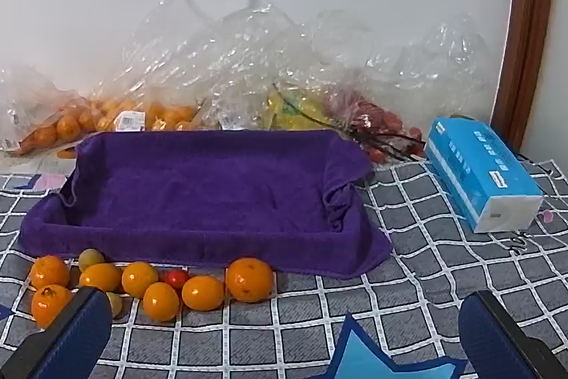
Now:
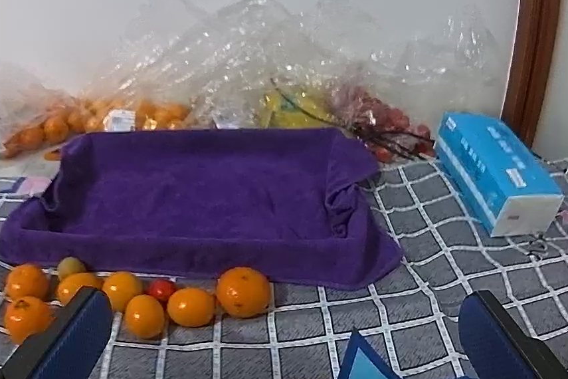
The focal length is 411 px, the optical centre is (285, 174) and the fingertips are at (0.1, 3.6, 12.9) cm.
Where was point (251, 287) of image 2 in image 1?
[256, 275]
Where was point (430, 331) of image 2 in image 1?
[416, 316]
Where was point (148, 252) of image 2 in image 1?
[161, 244]
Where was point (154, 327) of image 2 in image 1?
[169, 311]
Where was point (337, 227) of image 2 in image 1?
[334, 222]
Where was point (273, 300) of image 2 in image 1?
[275, 287]
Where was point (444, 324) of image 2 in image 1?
[428, 310]
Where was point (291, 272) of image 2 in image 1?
[292, 262]
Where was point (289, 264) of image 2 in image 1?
[290, 255]
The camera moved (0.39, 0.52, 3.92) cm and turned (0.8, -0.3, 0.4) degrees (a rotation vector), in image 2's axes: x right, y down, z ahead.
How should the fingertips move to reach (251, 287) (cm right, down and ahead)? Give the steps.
Match in image 1: (256, 275)
Lens distortion: small
With the camera's turn undone = (256, 275) rotated by (-0.8, 0.3, -0.4) degrees = (259, 281)
Shift in x = 259 − 251 = 8 px, too small to triangulate
Estimated depth ≈ 30.6 cm
Right of the camera ≈ -2.6 cm
Down from the camera ≈ 8.7 cm
Offset = (right, down, depth) − fingertips = (-2.6, 8.7, 30.6) − (0.1, 3.6, 12.9) = (-2.7, 5.1, 17.7) cm
Between the fingers? no
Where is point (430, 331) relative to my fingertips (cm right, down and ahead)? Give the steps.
Match in image 1: (416, 316)
Lens distortion: too large to triangulate
Estimated depth ≈ 28.2 cm
Right of the camera ≈ 11.0 cm
Down from the camera ≈ 11.9 cm
Offset = (right, down, depth) − fingertips = (11.0, 11.9, 28.2) − (0.1, 3.6, 12.9) = (10.9, 8.3, 15.3) cm
Between the fingers? no
